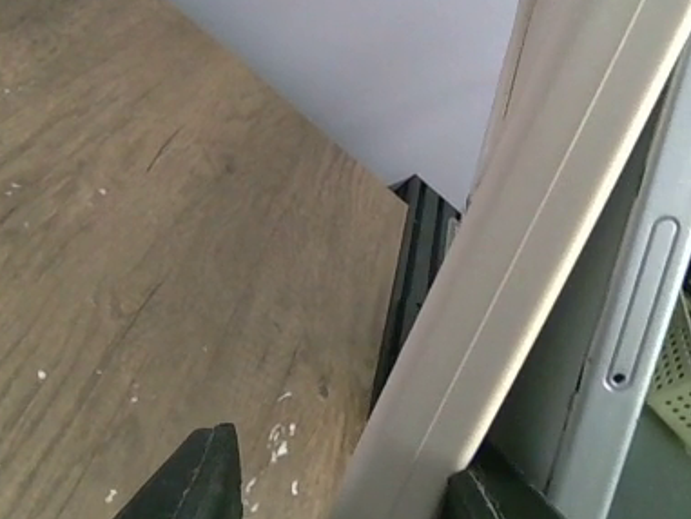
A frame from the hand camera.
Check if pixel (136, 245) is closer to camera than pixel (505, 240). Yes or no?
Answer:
No
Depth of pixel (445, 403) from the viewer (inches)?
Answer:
3.1
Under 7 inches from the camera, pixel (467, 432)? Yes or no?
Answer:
Yes
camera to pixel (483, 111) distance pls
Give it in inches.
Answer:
31.3
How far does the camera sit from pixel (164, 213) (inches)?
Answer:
21.3
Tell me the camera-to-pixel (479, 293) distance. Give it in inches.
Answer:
3.0
